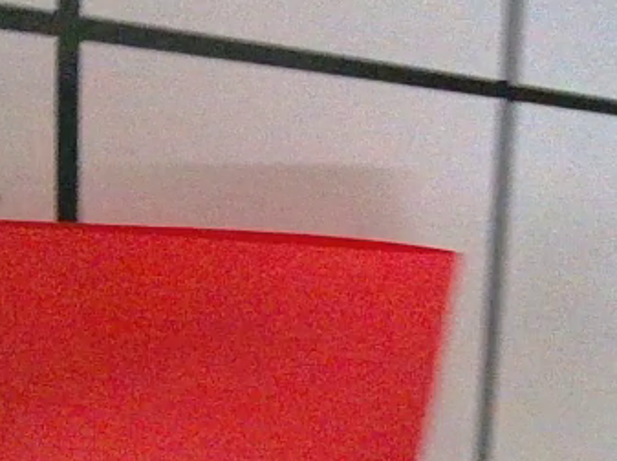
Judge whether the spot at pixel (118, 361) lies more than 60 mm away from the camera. Yep
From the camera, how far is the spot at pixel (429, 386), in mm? Around 155 mm.
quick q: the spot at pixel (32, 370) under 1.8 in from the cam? Nope
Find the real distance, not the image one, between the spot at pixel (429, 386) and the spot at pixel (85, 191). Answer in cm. 8.3 cm
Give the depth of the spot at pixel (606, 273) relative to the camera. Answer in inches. Estimated at 7.7 in.
